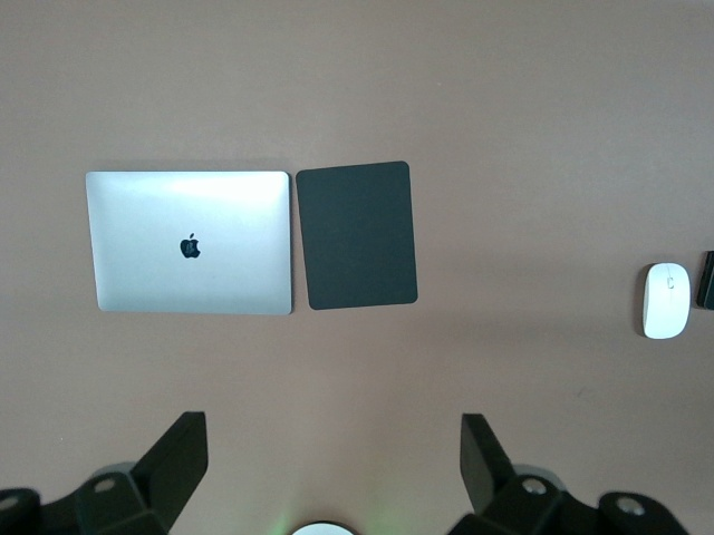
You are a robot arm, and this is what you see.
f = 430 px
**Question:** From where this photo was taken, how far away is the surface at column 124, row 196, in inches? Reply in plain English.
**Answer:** Estimated at 25.0 inches.

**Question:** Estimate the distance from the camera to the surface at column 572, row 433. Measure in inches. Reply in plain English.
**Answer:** Around 26.6 inches.

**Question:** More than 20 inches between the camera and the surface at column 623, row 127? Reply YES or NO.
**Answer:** YES

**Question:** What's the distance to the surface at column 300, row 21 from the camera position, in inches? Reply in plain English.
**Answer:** That's 23.4 inches.

